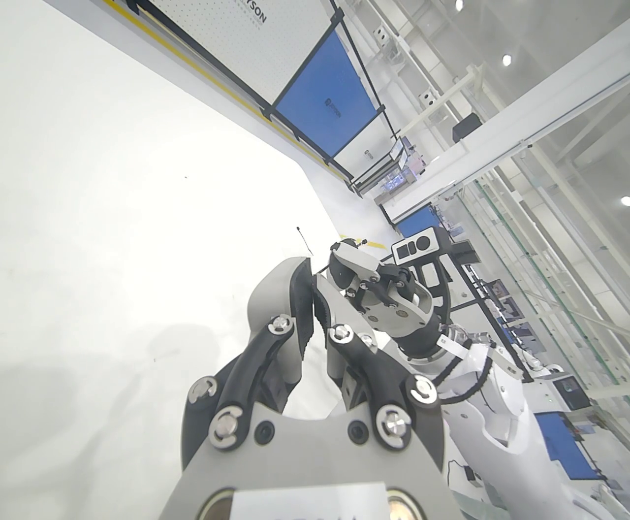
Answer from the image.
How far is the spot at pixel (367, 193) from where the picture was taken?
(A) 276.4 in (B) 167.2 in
(B)
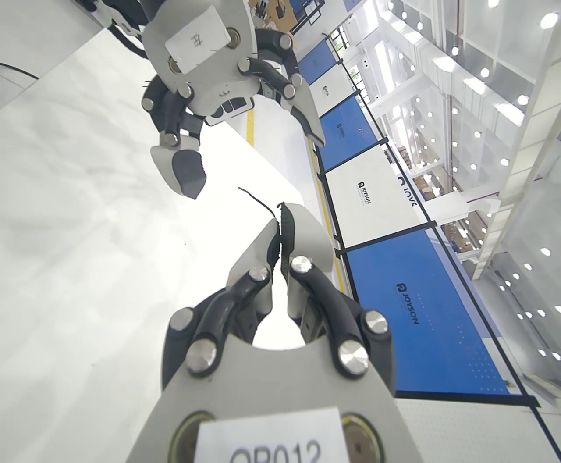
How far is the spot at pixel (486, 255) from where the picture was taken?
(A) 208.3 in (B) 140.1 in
(A)
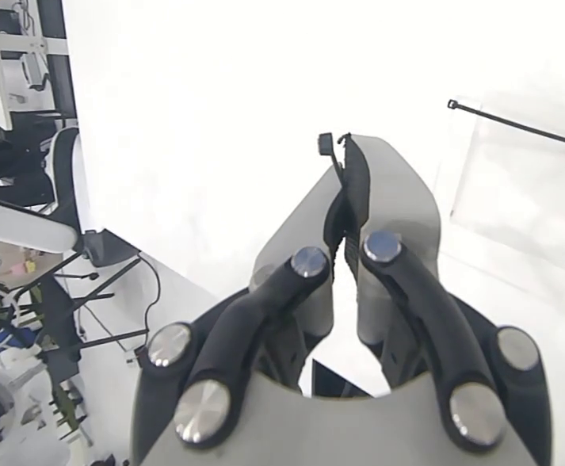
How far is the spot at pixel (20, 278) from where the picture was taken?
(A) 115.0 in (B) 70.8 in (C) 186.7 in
(A)
